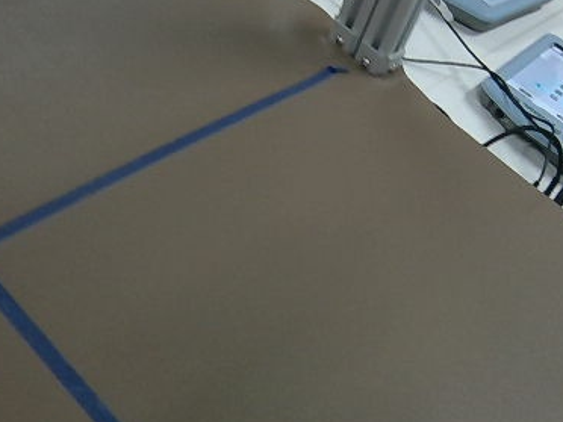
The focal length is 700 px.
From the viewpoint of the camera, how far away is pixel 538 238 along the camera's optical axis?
1.816 ft

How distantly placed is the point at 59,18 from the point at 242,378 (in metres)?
0.337

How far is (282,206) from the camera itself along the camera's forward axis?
50.2 centimetres

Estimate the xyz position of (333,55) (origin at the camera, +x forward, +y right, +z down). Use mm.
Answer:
(637, 48, -143)

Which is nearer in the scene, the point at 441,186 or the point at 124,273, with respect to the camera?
the point at 124,273

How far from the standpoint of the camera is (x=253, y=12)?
2.134 feet

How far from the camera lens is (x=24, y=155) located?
0.471 m

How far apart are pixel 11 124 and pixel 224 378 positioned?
0.756ft

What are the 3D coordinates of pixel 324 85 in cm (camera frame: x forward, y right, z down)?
(60.7, 3.8, -11.0)

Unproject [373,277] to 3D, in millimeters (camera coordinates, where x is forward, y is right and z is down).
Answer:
(482, 63, 46)

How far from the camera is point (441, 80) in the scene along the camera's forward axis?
33.41 inches

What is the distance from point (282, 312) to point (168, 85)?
0.216 metres

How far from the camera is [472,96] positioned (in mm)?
847

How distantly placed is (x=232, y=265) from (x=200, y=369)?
0.255 ft

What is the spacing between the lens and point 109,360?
0.394 m

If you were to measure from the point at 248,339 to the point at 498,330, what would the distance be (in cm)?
18.0

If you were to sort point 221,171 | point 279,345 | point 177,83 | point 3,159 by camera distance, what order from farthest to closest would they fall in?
point 177,83 > point 221,171 > point 3,159 > point 279,345

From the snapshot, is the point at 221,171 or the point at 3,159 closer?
the point at 3,159

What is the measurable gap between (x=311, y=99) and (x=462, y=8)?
1.465ft

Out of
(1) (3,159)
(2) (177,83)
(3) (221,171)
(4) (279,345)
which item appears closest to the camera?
(4) (279,345)

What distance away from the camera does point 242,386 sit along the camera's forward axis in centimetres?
40.5

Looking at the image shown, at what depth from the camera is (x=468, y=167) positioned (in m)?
0.588
